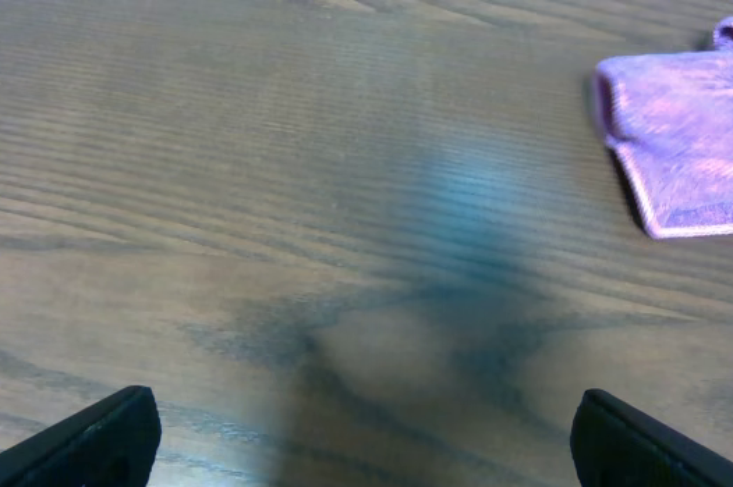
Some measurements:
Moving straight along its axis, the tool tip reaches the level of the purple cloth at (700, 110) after sixteen centimetres.
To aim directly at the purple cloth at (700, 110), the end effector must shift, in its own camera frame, up.
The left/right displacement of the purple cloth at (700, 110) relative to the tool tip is seventeen centimetres right.
